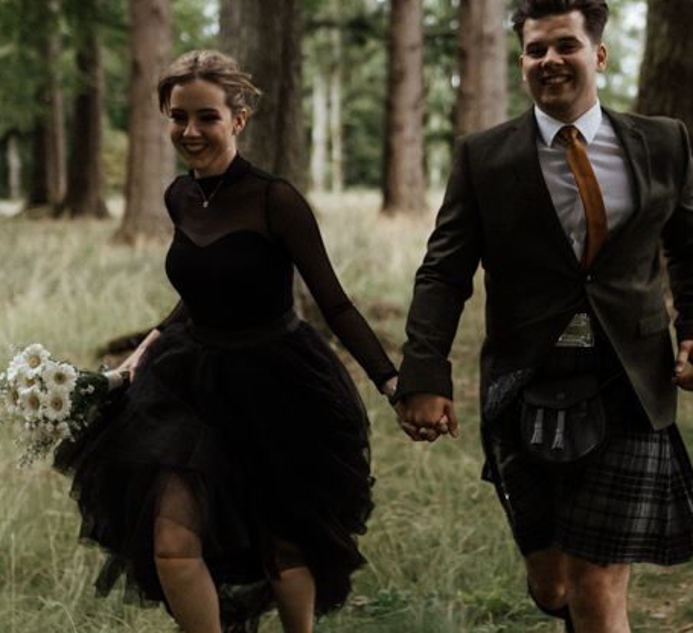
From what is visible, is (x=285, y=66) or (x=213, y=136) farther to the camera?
(x=285, y=66)

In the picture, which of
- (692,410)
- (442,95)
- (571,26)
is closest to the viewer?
(571,26)

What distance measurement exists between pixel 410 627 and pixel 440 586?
50 centimetres

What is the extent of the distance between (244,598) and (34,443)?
0.92 metres

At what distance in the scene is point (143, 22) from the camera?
49.2 ft

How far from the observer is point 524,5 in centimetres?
310

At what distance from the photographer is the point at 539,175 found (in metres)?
3.07

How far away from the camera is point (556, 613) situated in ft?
11.9

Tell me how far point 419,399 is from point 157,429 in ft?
2.59

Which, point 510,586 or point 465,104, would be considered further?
point 465,104

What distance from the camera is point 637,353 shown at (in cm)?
306

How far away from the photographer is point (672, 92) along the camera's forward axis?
10.2 metres

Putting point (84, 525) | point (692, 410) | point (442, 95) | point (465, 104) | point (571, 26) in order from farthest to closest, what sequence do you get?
point (442, 95), point (465, 104), point (692, 410), point (84, 525), point (571, 26)

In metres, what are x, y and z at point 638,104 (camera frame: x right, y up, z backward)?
(2.57, 1.87, -10.41)

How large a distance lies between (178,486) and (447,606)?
1714 mm

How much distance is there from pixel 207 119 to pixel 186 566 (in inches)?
50.7

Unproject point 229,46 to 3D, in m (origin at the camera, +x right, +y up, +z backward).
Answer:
(-0.77, 1.79, -7.69)

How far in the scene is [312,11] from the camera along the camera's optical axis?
87.1 feet

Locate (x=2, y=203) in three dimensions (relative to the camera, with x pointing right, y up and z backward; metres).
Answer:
(-11.14, 3.67, -37.56)

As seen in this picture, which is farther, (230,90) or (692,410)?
(692,410)

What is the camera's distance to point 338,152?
3995 cm

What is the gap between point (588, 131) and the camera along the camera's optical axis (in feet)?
10.2

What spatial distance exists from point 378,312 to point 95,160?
15.6m
